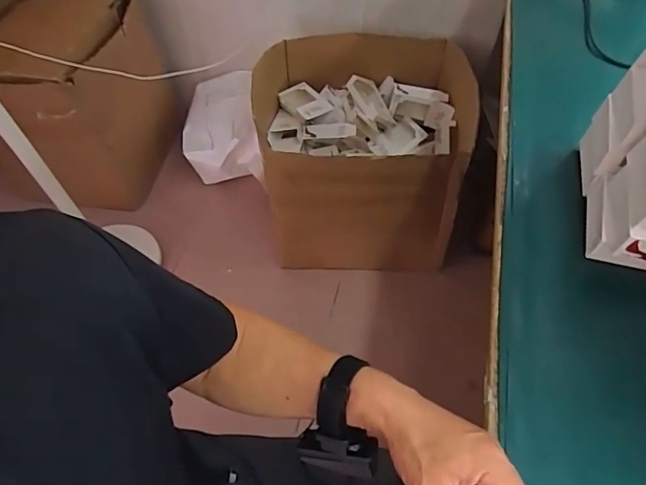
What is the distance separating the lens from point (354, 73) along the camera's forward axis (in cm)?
144.9

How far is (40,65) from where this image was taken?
3.846ft

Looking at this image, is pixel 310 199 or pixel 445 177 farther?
pixel 310 199

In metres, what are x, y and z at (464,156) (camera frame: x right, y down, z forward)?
(0.316, -0.192, 1.084)

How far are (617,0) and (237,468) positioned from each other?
114.3cm

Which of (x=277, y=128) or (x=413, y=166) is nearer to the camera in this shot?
(x=413, y=166)

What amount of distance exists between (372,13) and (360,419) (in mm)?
1540

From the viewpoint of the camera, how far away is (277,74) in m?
1.419

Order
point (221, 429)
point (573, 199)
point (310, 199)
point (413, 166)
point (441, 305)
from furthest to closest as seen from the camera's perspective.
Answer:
point (441, 305)
point (310, 199)
point (413, 166)
point (221, 429)
point (573, 199)

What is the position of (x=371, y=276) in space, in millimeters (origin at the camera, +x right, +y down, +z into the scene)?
(146, 102, 1454)

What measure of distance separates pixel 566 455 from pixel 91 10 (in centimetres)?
154.7

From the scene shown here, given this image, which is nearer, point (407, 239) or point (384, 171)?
point (384, 171)

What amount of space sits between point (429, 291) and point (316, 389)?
1.037m

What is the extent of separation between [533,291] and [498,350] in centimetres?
9.4

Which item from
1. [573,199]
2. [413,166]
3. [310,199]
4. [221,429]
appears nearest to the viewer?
[573,199]

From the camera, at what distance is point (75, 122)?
4.283 ft

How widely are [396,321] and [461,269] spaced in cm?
24.1

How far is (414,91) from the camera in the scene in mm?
1415

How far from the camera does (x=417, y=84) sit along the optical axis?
4.743ft

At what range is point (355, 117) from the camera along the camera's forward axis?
4.531 feet

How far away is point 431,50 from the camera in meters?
1.376

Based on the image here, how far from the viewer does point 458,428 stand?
0.378m

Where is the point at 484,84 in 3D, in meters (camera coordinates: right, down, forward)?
(0.540, -0.526, 1.615)
